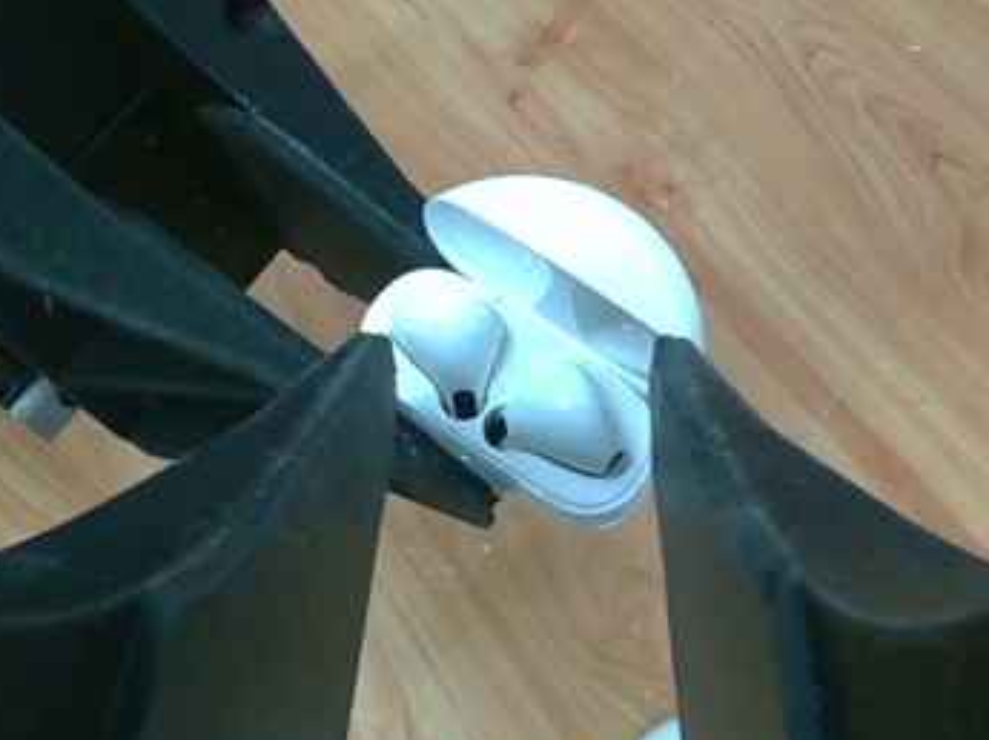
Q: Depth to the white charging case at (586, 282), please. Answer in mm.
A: 151mm
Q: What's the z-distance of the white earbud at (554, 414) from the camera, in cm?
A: 15.5cm
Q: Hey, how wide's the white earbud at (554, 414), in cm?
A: 1.6cm
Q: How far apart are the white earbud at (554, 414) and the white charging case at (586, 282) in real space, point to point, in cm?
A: 2.0cm
